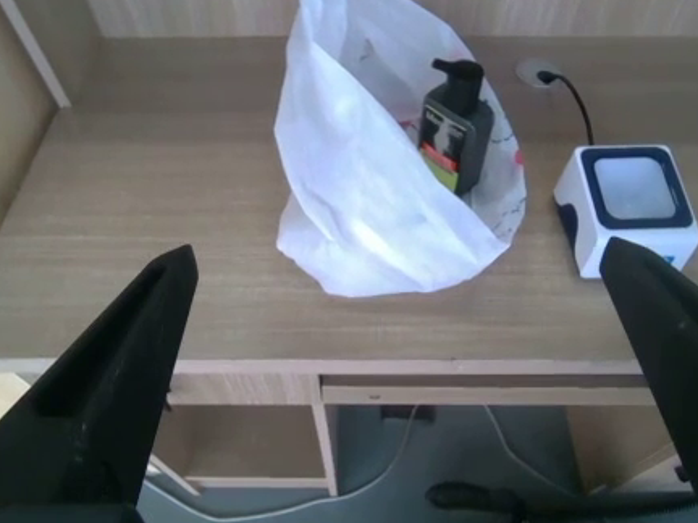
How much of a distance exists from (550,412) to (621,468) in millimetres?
224

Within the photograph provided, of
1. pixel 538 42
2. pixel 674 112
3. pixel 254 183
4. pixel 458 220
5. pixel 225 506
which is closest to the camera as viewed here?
pixel 458 220

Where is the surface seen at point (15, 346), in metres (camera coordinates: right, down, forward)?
(-0.275, 0.070, 0.436)

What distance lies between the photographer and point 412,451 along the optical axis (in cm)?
103.9

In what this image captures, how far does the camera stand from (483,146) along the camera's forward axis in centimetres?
48.6

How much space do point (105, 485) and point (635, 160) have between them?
1.643ft

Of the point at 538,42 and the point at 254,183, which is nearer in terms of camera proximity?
the point at 254,183

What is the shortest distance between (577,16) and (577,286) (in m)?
0.38

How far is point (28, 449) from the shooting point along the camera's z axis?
74mm

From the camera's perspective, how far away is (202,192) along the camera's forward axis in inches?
20.86

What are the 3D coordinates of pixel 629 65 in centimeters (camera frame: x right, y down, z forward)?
(33.3, -23.4, 65.9)

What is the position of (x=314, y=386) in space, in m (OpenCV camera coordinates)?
(-0.035, 0.120, 0.510)

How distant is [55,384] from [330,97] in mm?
369

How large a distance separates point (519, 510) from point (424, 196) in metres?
0.81

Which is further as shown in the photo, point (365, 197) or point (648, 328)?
point (365, 197)

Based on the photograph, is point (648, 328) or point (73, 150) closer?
point (648, 328)

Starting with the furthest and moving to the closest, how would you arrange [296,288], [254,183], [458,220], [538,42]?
[538,42], [254,183], [296,288], [458,220]

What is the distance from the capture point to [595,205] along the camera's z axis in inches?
17.73

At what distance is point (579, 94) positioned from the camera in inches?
24.62

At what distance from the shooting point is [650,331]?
4.31 inches

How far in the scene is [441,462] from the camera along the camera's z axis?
1.03m

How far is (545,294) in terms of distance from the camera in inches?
18.29

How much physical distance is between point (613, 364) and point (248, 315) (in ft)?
0.98
